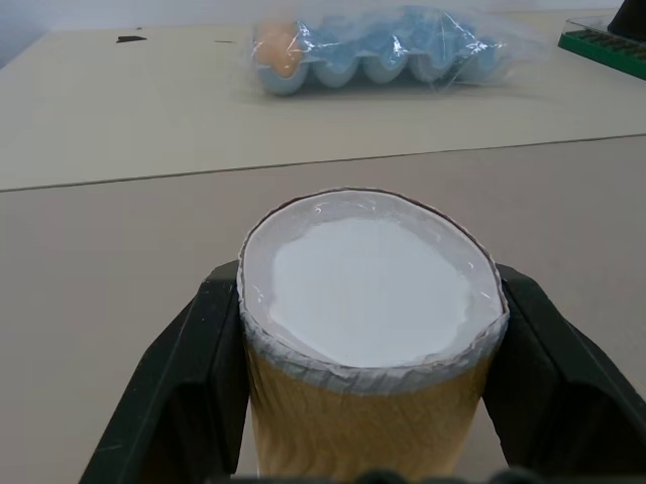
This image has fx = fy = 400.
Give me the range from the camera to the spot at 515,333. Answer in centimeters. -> 7.0 centimeters, roughly.
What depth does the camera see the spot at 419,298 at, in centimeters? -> Close to 7.5 centimeters.
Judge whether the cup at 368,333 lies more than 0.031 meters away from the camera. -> yes
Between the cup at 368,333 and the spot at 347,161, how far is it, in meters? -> It's about 0.215 meters.
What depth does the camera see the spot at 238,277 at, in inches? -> Around 3.1 inches.
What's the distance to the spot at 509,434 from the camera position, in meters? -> It's 0.072 meters away.
